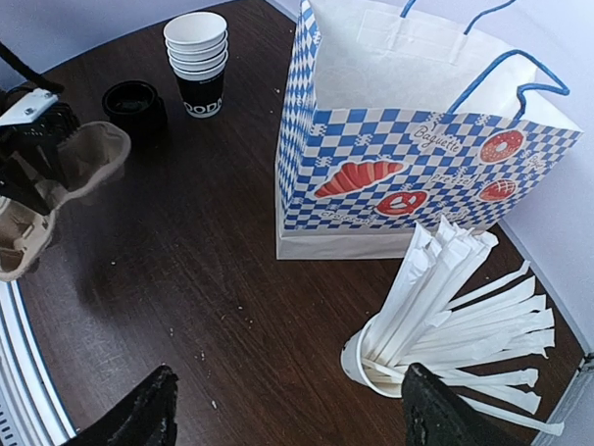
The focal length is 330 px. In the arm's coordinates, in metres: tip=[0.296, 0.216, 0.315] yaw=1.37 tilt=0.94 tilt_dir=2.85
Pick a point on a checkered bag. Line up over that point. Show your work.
Checkered bag: at (410, 126)
Spot straight below the gripper: (260, 383)
Gap right in the picture ≈ 0.090 m
Gap up in the picture ≈ 0.153 m
Picture right, in the arm's axes = (cos(yaw), sin(yaw)) = (cos(1.37), sin(1.37)) = (0.199, 0.980)
Picture up, in the arm's axes = (-sin(yaw), cos(yaw)) = (-0.980, 0.199)
Move = gap right · picture right + gap up · picture up = 0.090 · (0.199, 0.980) + 0.153 · (-0.980, 0.199) = (-0.132, 0.119) m
New position = tip + move = (0.296, 0.216) + (-0.132, 0.119) = (0.164, 0.335) m
Distance to move = √((-0.132)² + 0.119²) = 0.178 m
Lined up to begin with (within 0.02 m)? 0.178 ≥ 0.02, so no
